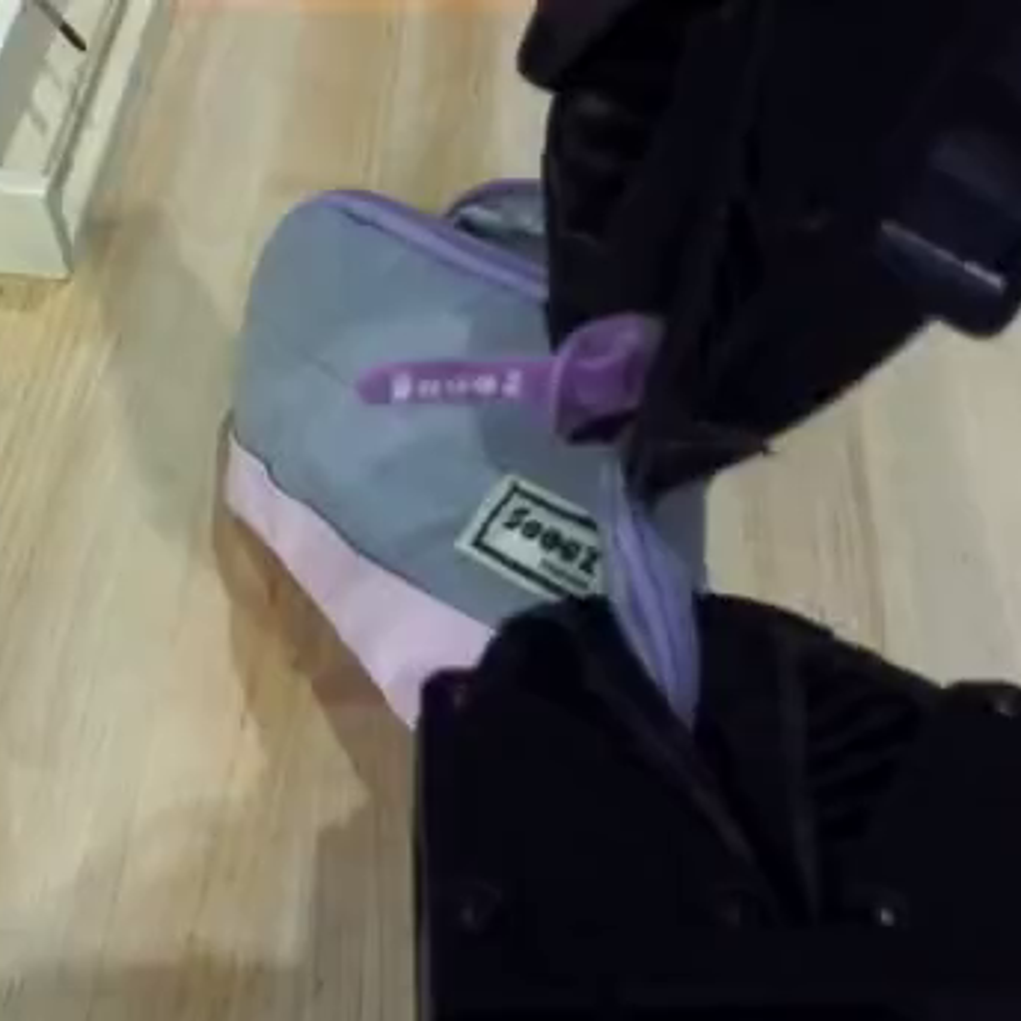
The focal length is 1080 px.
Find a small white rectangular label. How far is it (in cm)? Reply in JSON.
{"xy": [529, 535], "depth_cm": 20.1}
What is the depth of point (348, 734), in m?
0.32
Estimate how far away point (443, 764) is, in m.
0.15
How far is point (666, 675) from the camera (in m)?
0.17
